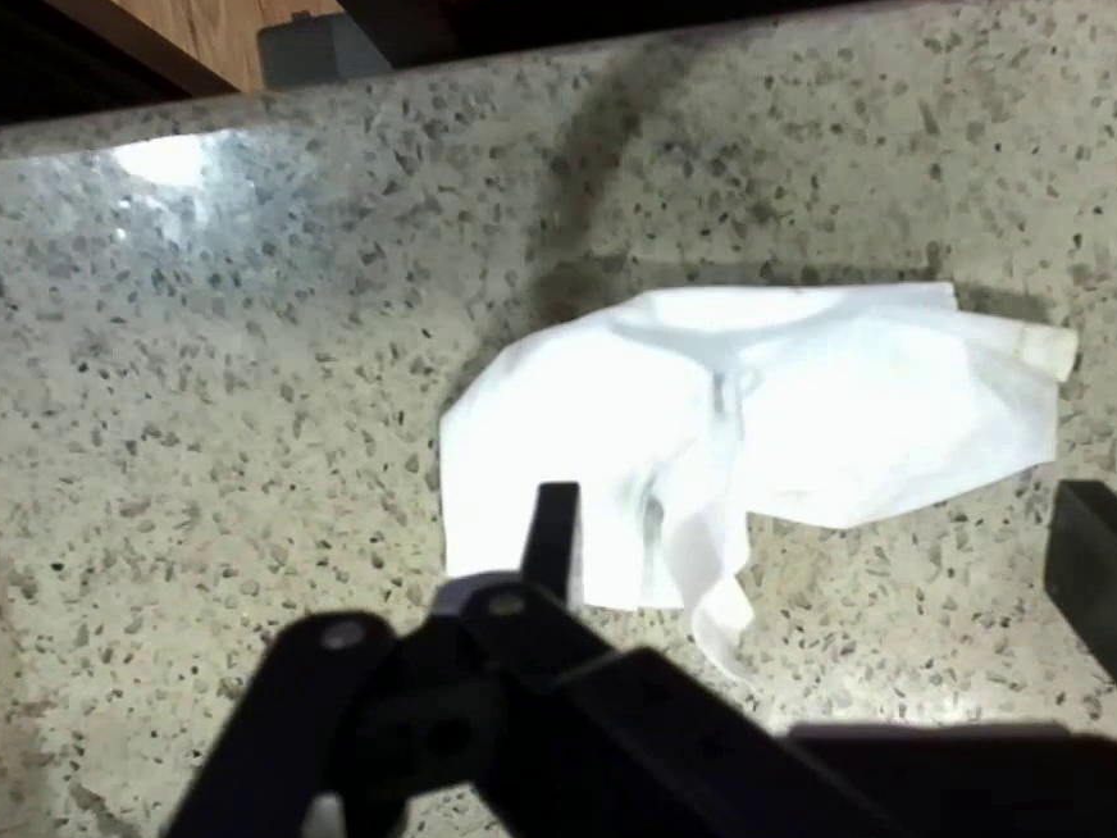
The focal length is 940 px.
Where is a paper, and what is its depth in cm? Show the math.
Pixel: (816, 406)
Edge pixels: (441, 487), (1002, 477)
Size in the image = √((1002 - 441)² + (487 - 477)²) = 561 px
Physical size ≈ 14.0 cm
Depth = focal length · physical size / size in the image = 940 · 14.0 / 561 = 23.5 cm
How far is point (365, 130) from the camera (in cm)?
23.0
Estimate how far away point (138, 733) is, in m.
0.24
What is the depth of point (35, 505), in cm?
23.3
